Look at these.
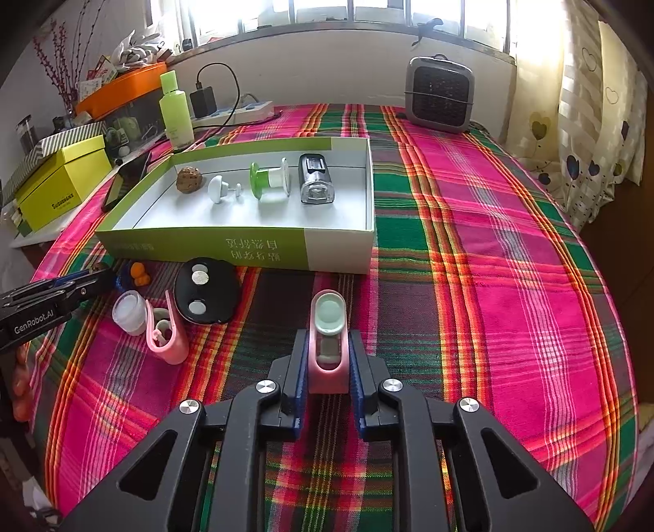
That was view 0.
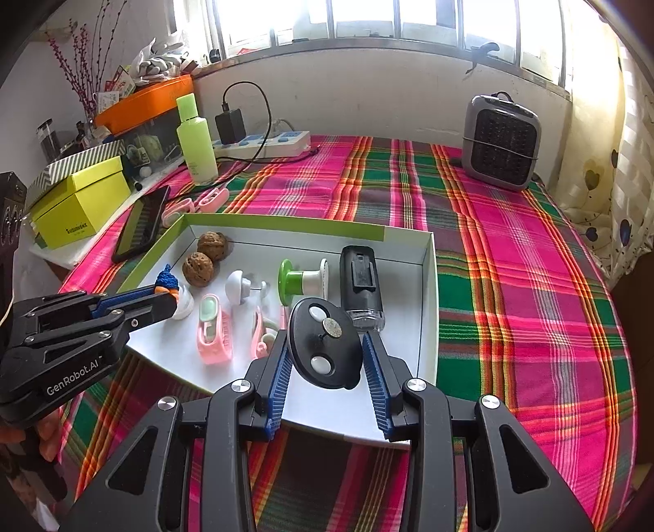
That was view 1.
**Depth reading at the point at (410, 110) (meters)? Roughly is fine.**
0.44 metres

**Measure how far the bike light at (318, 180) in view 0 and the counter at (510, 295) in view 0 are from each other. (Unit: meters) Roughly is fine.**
0.17 metres

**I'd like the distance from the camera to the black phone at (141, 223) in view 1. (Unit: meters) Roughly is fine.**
0.28 metres

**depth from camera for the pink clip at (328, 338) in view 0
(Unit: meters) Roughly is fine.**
0.12 metres

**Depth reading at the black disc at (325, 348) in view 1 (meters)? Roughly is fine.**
0.11 metres

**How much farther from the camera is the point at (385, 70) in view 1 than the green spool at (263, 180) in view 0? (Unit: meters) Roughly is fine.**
0.19 metres

